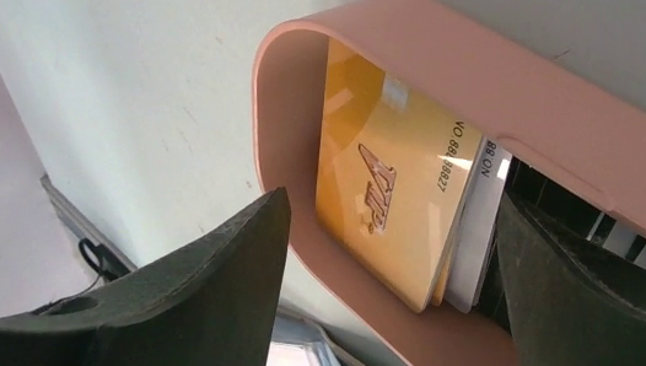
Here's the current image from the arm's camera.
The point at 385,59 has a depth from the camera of 11.7cm.
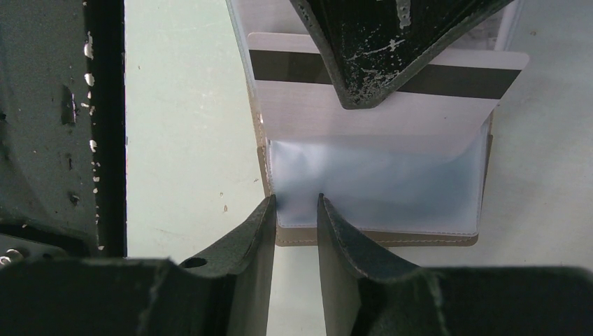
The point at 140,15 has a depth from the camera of 12.6cm.
